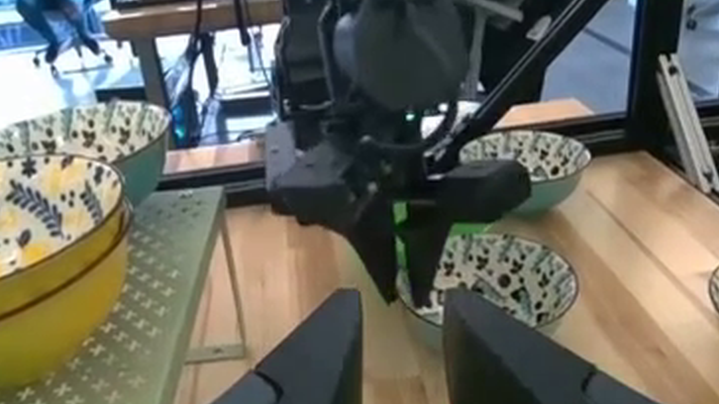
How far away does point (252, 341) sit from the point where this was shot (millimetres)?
488 millimetres, roughly.
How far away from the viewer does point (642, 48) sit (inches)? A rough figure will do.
Somewhere near 26 inches.
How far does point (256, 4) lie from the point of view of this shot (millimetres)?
1715 millimetres.
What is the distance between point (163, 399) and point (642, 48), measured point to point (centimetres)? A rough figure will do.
They're about 61 centimetres apart.
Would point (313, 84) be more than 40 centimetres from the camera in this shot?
Yes.
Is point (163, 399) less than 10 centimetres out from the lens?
No.
